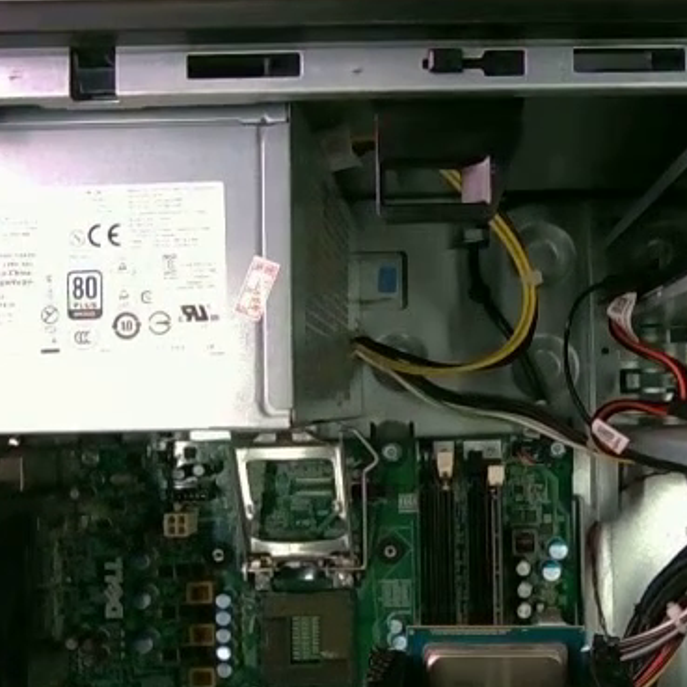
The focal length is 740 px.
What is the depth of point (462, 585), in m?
0.32
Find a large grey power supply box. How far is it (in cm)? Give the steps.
Pixel: (92, 270)
Endpoints: (104, 116), (109, 429)
Size in the image = √((109 − 104)² + (429 − 116)²) = 313 px
Real size ≈ 7.8 cm
Depth = focal length × real size ÷ size in the image = 740 × 7.8 ÷ 313 = 18.4 cm
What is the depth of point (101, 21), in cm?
16.8
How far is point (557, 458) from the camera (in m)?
0.32
